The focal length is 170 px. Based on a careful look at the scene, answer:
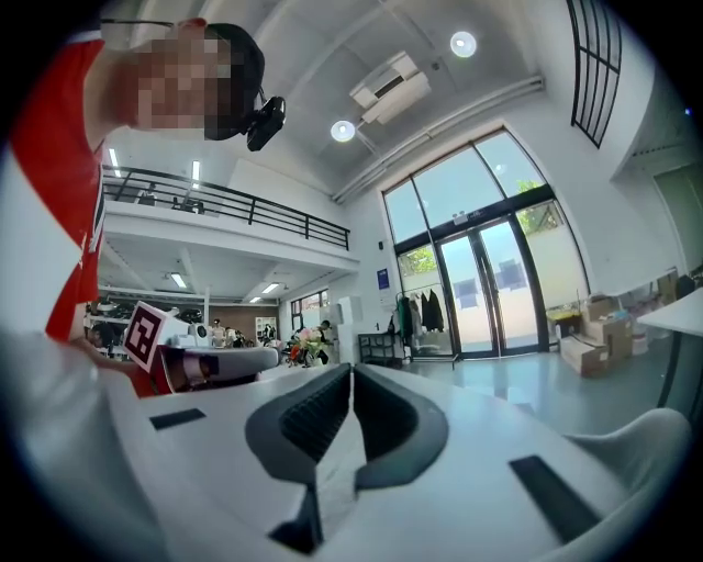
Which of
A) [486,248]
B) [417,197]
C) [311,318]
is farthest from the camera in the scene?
[311,318]

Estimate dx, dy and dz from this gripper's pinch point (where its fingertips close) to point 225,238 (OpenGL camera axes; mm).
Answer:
(-2044, 754, -2148)

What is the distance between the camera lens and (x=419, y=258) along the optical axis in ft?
11.411

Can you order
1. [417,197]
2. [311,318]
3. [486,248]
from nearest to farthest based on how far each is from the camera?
[486,248], [417,197], [311,318]

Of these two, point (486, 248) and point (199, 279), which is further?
point (199, 279)

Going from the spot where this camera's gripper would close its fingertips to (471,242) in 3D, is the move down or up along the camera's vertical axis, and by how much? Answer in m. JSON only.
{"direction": "up", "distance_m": 0.820}

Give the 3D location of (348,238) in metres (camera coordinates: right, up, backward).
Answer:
(-0.106, 1.253, -4.699)

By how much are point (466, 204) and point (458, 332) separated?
2559 mm

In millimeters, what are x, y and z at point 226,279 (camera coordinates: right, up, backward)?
(-3598, 73, -4082)

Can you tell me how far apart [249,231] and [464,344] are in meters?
4.372

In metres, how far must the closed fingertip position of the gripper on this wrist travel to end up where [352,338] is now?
3.872

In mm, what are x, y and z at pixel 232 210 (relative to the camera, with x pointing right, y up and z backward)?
(-2362, 1414, -2689)

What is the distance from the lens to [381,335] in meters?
3.414

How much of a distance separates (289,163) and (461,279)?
5048 millimetres

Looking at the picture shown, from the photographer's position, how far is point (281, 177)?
3744 mm

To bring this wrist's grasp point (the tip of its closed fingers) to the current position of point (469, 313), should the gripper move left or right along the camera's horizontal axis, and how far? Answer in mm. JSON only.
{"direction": "right", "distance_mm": 2175}

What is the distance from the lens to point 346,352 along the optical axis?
380.0 cm

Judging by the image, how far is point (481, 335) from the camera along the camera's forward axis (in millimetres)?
2454

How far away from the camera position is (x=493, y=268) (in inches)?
95.39

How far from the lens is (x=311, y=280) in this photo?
5418mm

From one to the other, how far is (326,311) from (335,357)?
125.0 cm

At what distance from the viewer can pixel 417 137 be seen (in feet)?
9.398

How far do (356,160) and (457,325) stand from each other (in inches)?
204.62

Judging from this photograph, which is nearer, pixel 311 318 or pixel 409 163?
pixel 409 163

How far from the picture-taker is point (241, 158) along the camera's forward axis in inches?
119.93

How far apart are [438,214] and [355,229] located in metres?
2.227
